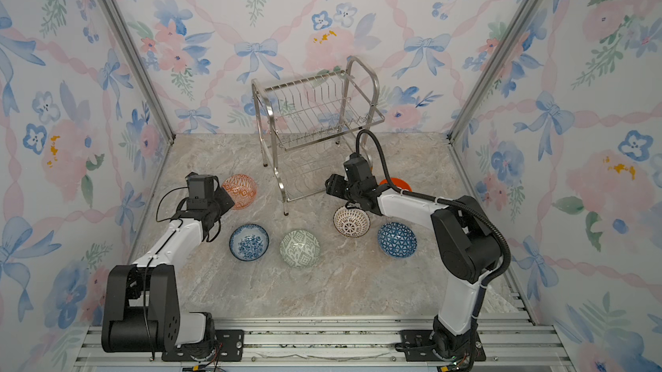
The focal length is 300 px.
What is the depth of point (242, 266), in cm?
89.1
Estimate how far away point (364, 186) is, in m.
0.774
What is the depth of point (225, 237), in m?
0.949
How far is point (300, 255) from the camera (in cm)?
90.1
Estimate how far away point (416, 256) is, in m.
0.908
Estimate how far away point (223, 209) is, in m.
0.824
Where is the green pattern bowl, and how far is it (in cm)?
(304, 253), 90.3 cm
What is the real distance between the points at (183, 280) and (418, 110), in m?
1.030
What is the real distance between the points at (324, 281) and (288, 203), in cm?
25.5
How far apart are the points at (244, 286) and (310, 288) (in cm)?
18.8
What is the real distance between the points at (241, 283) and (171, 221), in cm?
33.5
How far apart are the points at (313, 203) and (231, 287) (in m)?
0.376
